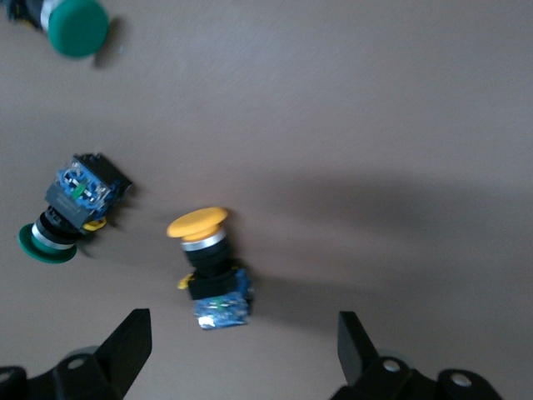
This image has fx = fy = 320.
(1) Determine the left-right offset of the yellow button seen at 201,224 from the fingertips.
Solution: 0.032 metres left
(2) fingertips to the yellow button seen at 201,224, forward component along the tool axis only?
Solution: 0.047 metres
